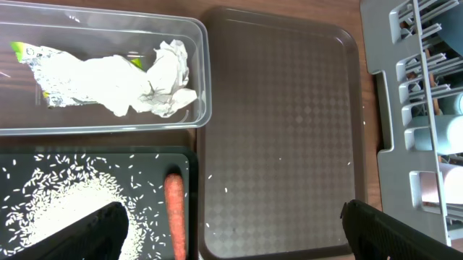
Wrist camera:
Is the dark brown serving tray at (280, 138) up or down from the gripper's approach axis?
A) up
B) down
B) down

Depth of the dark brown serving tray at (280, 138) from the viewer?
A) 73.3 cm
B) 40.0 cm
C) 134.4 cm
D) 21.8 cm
B) 40.0 cm

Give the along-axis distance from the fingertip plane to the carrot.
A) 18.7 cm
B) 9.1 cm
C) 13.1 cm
A) 18.7 cm

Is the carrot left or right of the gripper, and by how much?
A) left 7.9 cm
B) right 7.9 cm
A) left 7.9 cm

